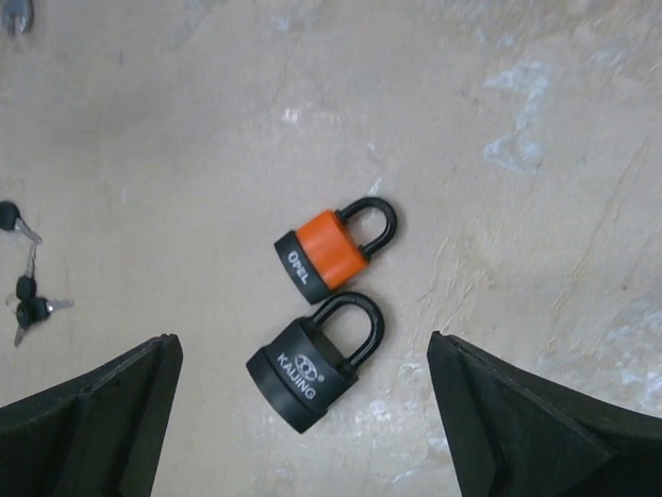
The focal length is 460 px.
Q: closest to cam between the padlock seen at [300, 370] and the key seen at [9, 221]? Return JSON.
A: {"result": "padlock"}
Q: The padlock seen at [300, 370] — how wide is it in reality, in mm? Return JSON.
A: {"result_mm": 50}
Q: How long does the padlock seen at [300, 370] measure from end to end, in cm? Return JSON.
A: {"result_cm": 8.9}
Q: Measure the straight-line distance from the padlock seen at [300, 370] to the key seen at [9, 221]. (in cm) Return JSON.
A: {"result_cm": 32.4}
